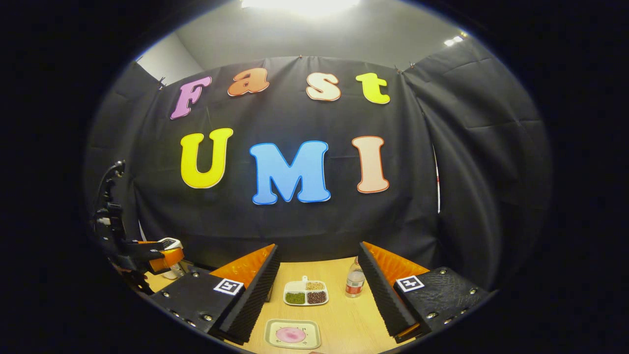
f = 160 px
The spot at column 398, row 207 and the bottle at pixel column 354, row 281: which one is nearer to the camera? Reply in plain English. In the comparison between the spot at column 398, row 207 and the bottle at pixel column 354, row 281, the closer to the camera is the bottle at pixel column 354, row 281.
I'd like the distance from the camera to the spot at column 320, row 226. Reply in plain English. Measured from the camera, the spot at column 320, row 226 is 67.1cm away.
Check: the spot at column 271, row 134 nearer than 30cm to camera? No
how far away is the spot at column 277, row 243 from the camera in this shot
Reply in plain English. Relative to the camera, the spot at column 277, row 243 sits at a depth of 65.0cm.
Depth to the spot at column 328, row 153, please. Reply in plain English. The estimated depth of the spot at column 328, row 153 from the camera is 66.7cm.
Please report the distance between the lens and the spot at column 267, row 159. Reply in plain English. The spot at column 267, row 159 lies at roughly 62.8cm from the camera.
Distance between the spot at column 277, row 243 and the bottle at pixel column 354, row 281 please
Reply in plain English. From the spot at column 277, row 243 to the bottle at pixel column 354, row 281 it is 39.7cm.
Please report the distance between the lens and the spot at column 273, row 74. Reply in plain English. From where the picture was taken, the spot at column 273, row 74 is about 63.7cm away.
